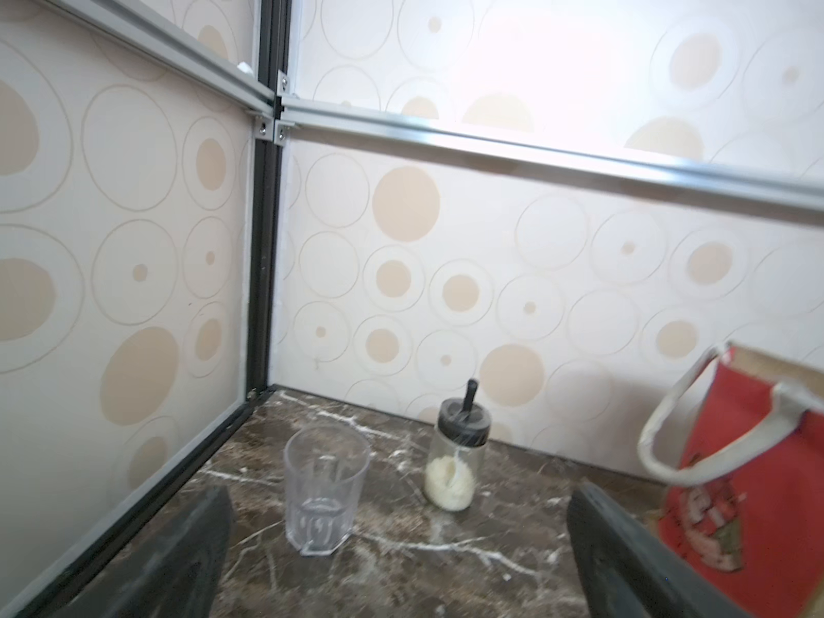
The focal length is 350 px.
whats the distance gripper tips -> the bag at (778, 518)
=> I'd put it at 35.1 cm.
